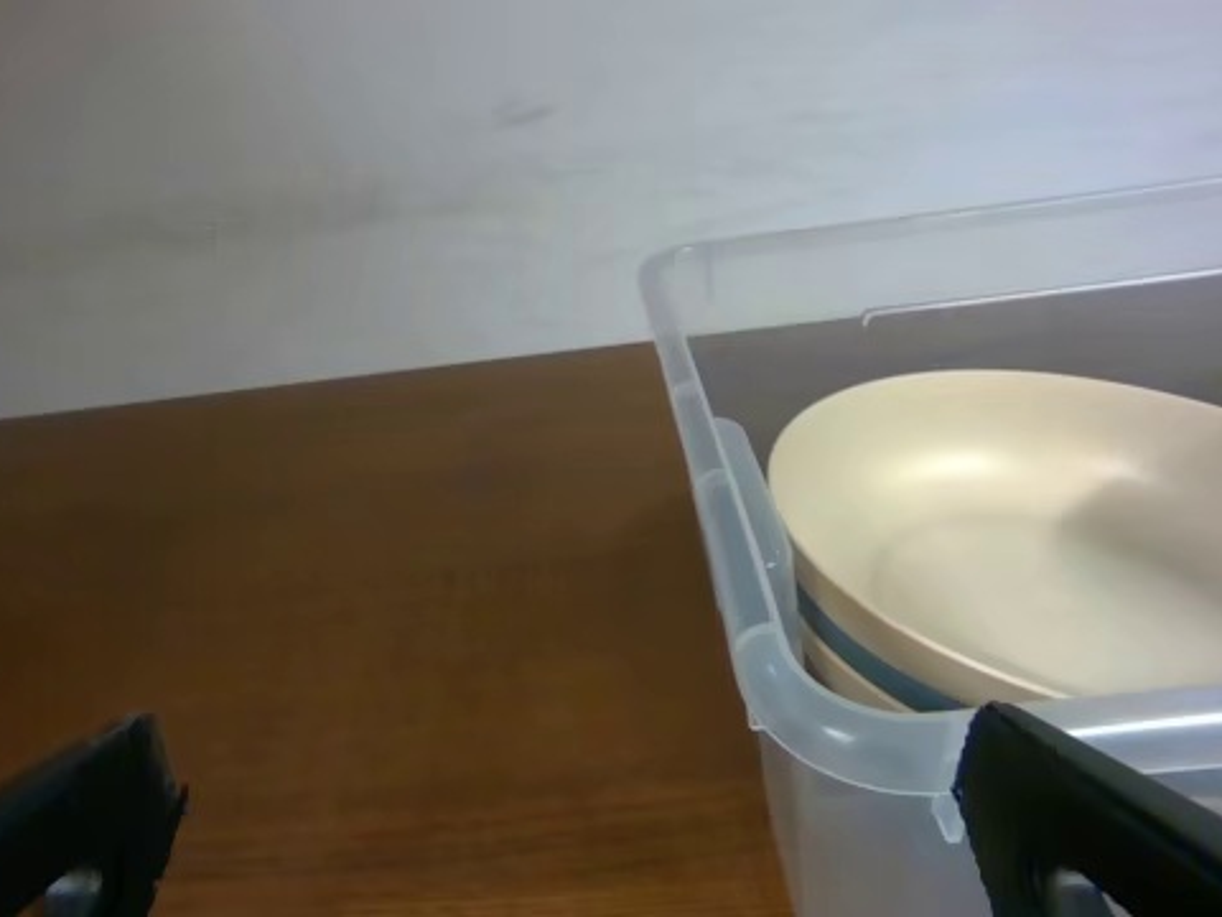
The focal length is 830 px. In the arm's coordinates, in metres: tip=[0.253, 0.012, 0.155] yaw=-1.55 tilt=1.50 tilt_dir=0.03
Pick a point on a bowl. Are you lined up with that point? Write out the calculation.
Bowl: at (1073, 536)
Where the gripper would land, going straight down: below the picture
Offset right in the picture ≈ 0.183 m
Offset up in the picture ≈ 0.204 m
Picture right, in the arm's axes = (cos(yaw), sin(yaw)) = (cos(-1.55), sin(-1.55)) = (0.021, -1.000)
Picture up, in the arm's axes = (-sin(yaw), cos(yaw)) = (1.000, 0.021)
Move = offset right · picture right + offset up · picture up = 0.183 · (0.021, -1.000) + 0.204 · (1.000, 0.021) = (0.208, -0.179) m
Target = tip + move = (0.253, 0.012) + (0.208, -0.179) = (0.461, -0.167) m
Distance to move = √(0.208² + (-0.179)²) = 0.274 m
Lined up (within 0.02 m)? 0.274 ≥ 0.02, so no
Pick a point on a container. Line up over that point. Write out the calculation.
Container: at (1129, 289)
Where the gripper would land, going straight down: below the picture
Offset right in the picture ≈ 0.241 m
Offset up in the picture ≈ 0.291 m
Picture right, in the arm's axes = (cos(yaw), sin(yaw)) = (cos(-1.55), sin(-1.55)) = (0.021, -1.000)
Picture up, in the arm's axes = (-sin(yaw), cos(yaw)) = (1.000, 0.021)
Move = offset right · picture right + offset up · picture up = 0.241 · (0.021, -1.000) + 0.291 · (1.000, 0.021) = (0.296, -0.235) m
Target = tip + move = (0.253, 0.012) + (0.296, -0.235) = (0.549, -0.223) m
Distance to move = √(0.296² + (-0.235)²) = 0.378 m
Lined up before the move (within 0.02 m)? 0.378 ≥ 0.02, so no
